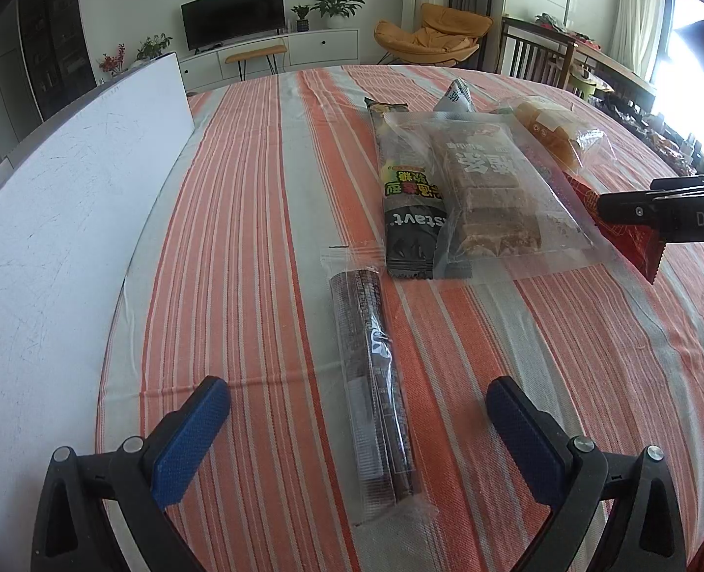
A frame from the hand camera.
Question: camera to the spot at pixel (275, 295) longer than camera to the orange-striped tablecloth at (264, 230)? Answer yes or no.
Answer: no

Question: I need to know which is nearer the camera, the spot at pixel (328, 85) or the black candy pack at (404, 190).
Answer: black candy pack at (404, 190)

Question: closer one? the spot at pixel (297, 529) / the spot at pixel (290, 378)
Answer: spot at pixel (297, 529)

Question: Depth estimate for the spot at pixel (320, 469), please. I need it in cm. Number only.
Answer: 9.4

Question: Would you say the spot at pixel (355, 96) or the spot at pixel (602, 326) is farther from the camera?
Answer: spot at pixel (355, 96)

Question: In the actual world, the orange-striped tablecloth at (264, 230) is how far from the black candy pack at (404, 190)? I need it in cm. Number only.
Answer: 8.3

